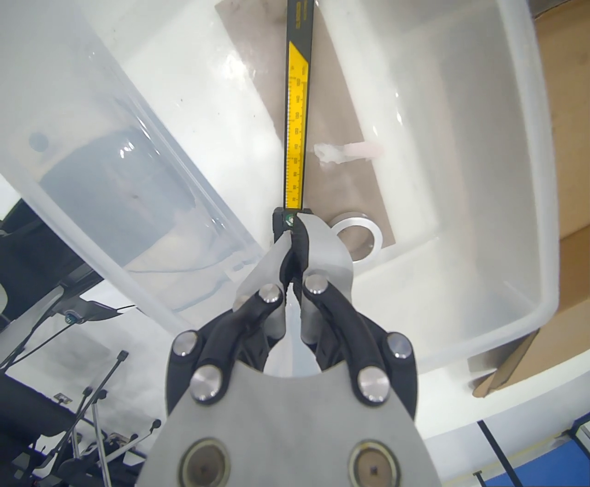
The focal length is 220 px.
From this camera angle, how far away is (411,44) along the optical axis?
0.447 feet

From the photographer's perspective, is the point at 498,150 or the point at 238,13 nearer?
the point at 238,13

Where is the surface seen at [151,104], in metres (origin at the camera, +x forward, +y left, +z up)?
(0.152, 0.103, 0.094)

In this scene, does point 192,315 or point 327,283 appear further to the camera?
point 192,315

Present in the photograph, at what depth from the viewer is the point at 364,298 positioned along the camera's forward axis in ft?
0.766

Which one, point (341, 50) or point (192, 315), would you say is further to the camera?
point (192, 315)

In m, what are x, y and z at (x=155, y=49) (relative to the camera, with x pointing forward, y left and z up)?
(0.138, 0.093, 0.124)

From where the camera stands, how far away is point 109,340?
3.902ft

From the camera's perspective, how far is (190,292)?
0.756 ft

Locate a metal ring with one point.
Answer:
[357, 235]

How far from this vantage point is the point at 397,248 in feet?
0.678

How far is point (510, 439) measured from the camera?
2181 mm

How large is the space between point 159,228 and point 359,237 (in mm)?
179

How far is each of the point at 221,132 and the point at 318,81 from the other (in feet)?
0.253

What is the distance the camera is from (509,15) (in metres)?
0.126

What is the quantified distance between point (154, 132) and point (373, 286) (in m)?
0.236

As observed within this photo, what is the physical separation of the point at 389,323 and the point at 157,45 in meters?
0.324

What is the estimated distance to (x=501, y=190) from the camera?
0.180 m
